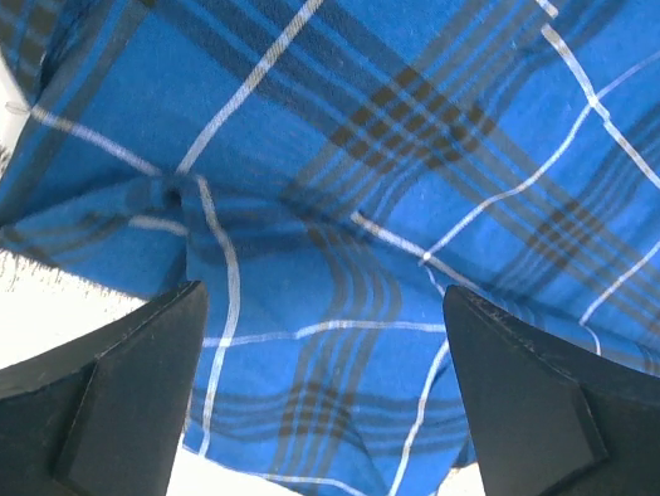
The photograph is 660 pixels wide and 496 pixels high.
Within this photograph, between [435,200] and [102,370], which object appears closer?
[102,370]

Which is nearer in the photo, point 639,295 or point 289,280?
point 289,280

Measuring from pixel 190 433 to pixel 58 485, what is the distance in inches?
6.73

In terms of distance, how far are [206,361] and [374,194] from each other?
0.096m

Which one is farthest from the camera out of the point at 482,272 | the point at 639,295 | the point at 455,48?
the point at 639,295

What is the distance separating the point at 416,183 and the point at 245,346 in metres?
0.100

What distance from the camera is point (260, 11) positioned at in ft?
0.487

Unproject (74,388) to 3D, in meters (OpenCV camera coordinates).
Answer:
(-0.039, 0.021, 0.075)

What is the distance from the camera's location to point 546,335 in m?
0.102

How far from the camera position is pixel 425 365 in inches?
8.97

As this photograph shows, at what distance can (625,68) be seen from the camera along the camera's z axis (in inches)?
7.89

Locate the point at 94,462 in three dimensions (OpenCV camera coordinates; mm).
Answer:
(-39, 36, 82)

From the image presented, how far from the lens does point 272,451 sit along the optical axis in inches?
9.69

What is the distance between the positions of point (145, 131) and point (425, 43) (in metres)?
0.097

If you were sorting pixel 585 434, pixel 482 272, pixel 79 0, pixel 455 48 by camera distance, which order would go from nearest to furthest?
pixel 585 434, pixel 79 0, pixel 455 48, pixel 482 272

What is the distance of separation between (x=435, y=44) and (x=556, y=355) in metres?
0.113

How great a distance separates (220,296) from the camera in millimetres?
182

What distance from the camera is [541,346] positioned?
0.094m

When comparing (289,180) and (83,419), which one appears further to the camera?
(289,180)

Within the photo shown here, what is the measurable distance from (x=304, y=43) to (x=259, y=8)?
17 millimetres

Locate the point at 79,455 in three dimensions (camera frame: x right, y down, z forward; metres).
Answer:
(-0.039, 0.032, 0.077)

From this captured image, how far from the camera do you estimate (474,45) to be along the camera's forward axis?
165 millimetres

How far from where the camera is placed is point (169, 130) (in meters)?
0.164
